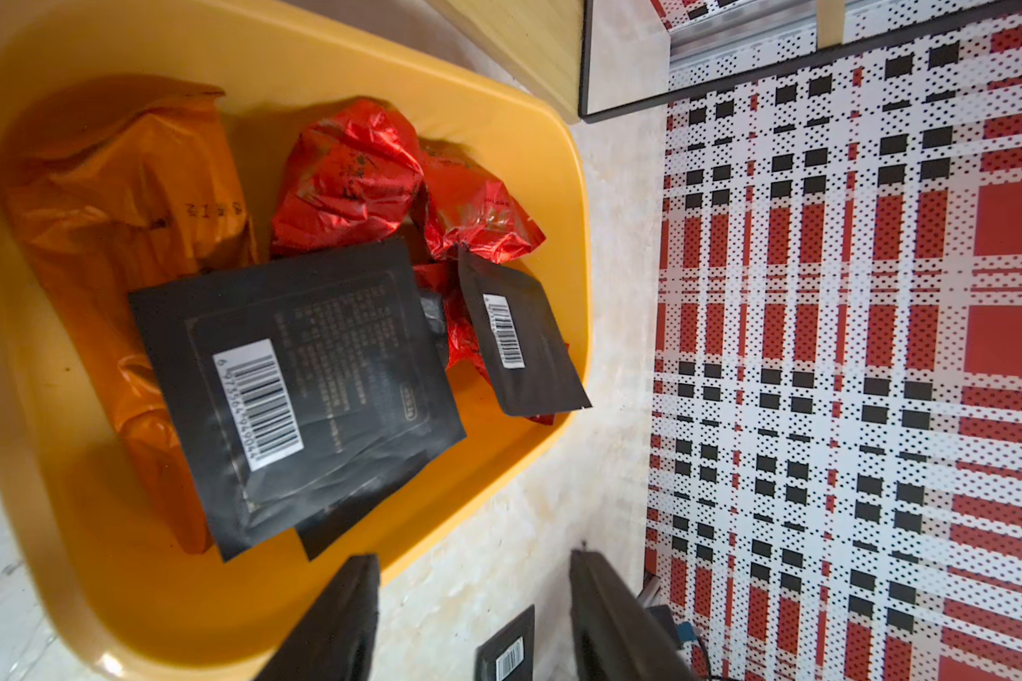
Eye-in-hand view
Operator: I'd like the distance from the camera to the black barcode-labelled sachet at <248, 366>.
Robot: Maybe 0.130 meters.
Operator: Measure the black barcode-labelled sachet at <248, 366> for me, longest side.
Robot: My estimate is 0.036 meters.
